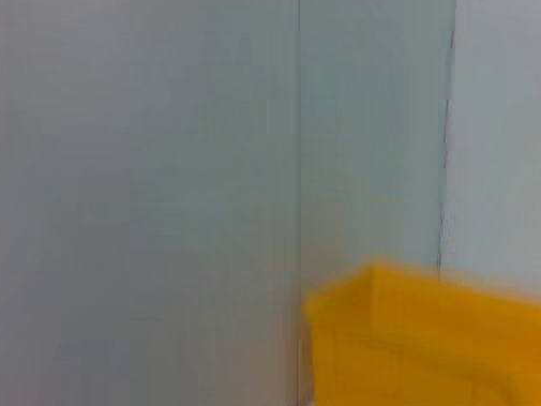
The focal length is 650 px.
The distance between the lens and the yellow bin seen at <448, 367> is 53 cm.
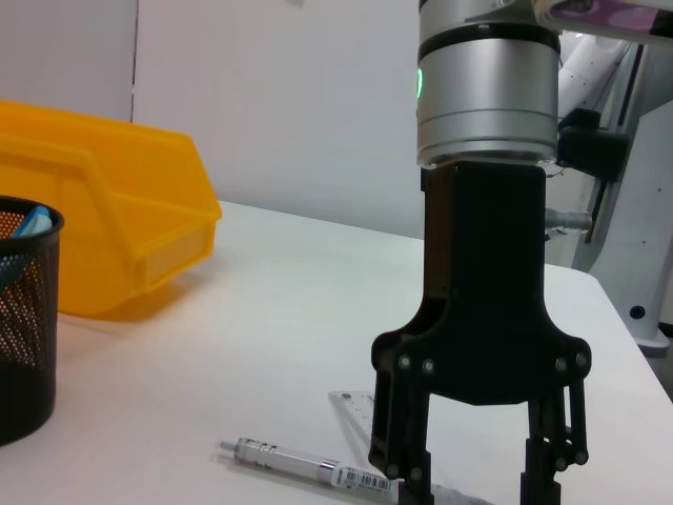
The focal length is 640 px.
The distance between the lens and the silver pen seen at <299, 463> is 32 cm.
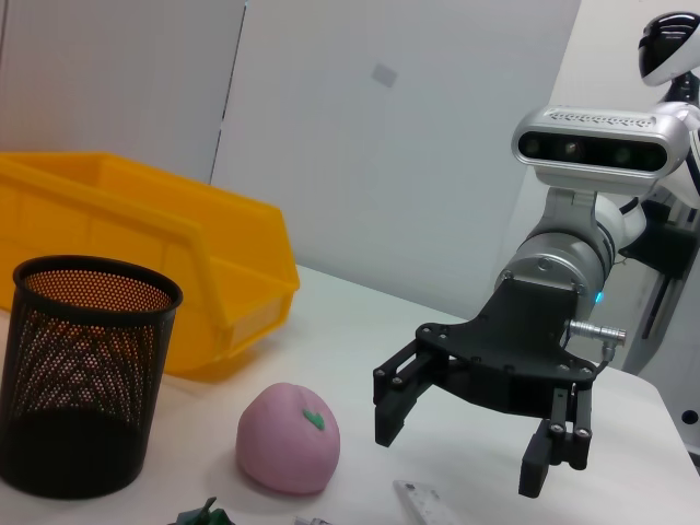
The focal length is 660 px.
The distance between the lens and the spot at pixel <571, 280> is 41 cm.
